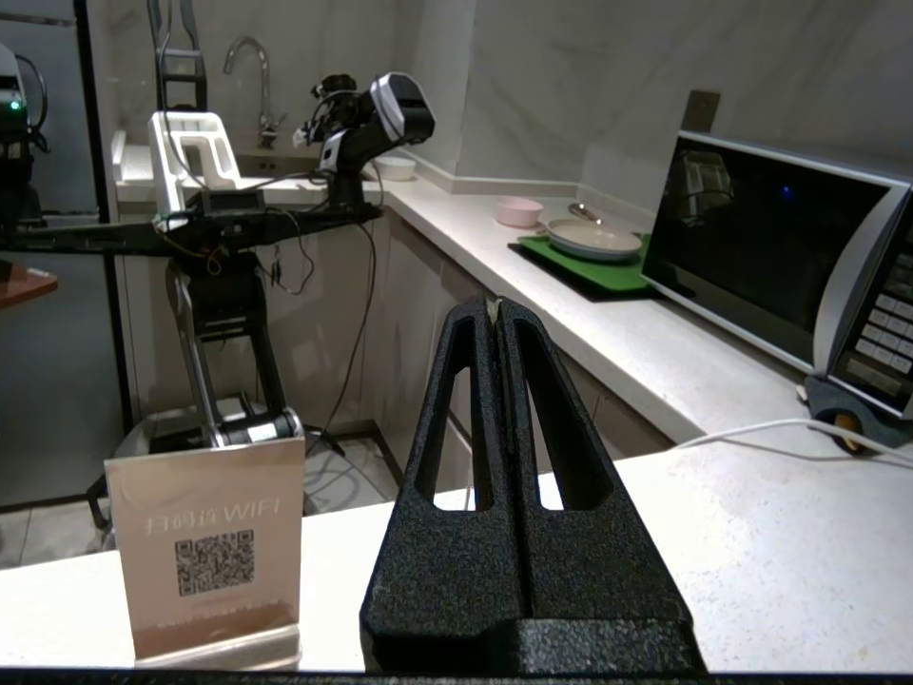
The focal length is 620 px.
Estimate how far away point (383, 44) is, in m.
1.990
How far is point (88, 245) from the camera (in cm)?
116.8
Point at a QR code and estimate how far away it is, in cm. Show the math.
Position in the image: (215, 559)
Endpoints: (177, 569), (254, 556)
Span in the image = √((254 - 177)² + (569 - 556)²) = 78 px
Actual span ≈ 4.3 cm
Distance from the camera = focal length · actual span / span in the image = 620 · 4.3 / 78 = 34.2 cm
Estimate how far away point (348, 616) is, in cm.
43.3
